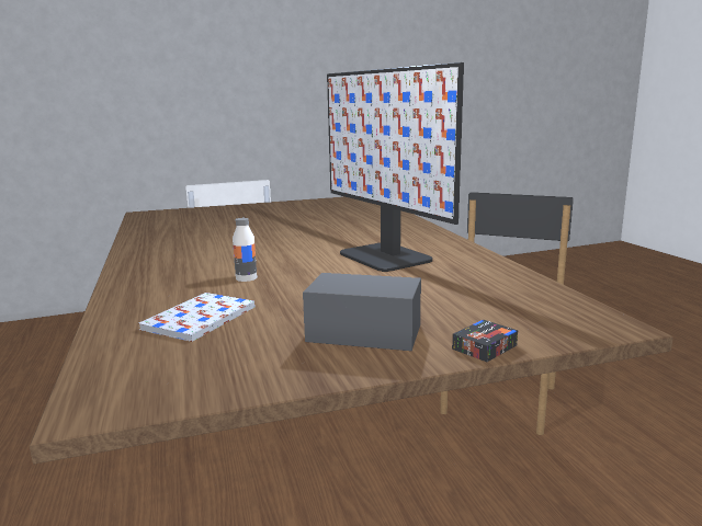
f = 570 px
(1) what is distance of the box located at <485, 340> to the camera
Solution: 3.0 feet.
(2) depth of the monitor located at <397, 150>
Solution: 4.5 feet.
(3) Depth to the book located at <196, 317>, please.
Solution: 3.6 feet.
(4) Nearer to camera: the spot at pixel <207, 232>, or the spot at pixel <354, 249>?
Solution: The spot at pixel <354, 249>.
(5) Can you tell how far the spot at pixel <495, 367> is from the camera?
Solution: 2.9 feet.
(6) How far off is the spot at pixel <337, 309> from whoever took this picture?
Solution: 3.2 feet.
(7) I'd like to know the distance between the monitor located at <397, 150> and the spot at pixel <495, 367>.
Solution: 2.2 feet.
